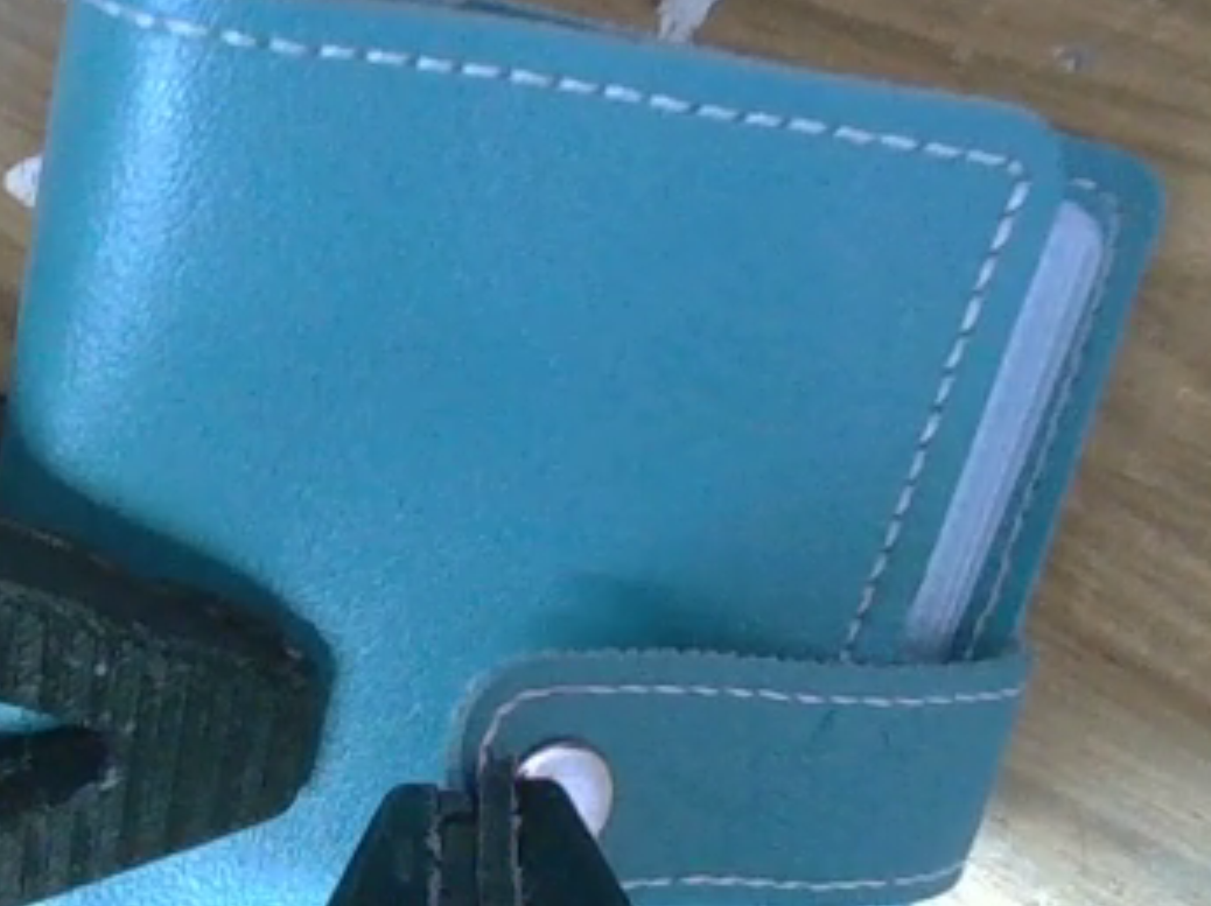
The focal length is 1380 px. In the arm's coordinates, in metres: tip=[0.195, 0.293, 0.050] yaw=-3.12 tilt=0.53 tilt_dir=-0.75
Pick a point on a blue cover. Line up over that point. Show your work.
Blue cover: pixel (484, 337)
Spot straight below the gripper: (639, 686)
Error right in the picture ≈ 0.001 m
Error up in the picture ≈ 0.036 m
Picture right, in the arm's axes = (cos(yaw), sin(yaw)) = (cos(-3.12), sin(-3.12)) = (-1.000, -0.022)
Picture up, in the arm's axes = (-sin(yaw), cos(yaw)) = (0.022, -1.000)
Move = error right × picture right + error up × picture up = 0.001 × (-1.000, -0.022) + 0.036 × (0.022, -1.000) = (0.000, -0.036) m
Target = tip + move = (0.195, 0.293) + (0.000, -0.036) = (0.195, 0.257) m
Length of the move = √(0.000² + (-0.036)²) = 0.036 m
Lined up already (within 0.02 m)? 0.036 ≥ 0.02, so no
